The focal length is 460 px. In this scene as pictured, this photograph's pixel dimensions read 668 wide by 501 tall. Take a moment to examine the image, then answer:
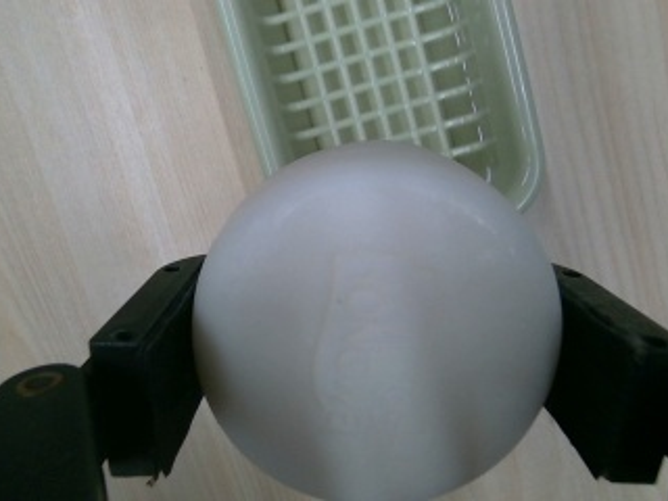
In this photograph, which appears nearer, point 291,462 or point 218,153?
point 291,462

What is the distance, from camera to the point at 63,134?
6.61 inches

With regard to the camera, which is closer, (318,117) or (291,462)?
(291,462)

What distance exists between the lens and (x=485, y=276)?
0.070m

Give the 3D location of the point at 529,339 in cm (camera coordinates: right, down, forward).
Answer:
(3.2, 1.4, 7.4)

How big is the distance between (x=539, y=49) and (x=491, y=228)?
13.3 cm

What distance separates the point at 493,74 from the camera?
14.0cm

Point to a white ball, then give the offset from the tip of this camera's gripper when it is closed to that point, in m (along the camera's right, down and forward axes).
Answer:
(376, 318), offset (0.001, 0.004, -0.044)

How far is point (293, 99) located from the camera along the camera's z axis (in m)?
0.165

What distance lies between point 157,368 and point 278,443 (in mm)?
24

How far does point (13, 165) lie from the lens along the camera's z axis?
169mm

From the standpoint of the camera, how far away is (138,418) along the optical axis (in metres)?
0.066

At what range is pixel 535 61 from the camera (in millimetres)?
171

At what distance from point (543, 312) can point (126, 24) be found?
0.560ft

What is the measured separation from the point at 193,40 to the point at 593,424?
0.169 m

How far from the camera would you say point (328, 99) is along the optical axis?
16.5cm

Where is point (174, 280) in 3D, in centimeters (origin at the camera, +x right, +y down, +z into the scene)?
(-2.9, 0.6, 8.2)
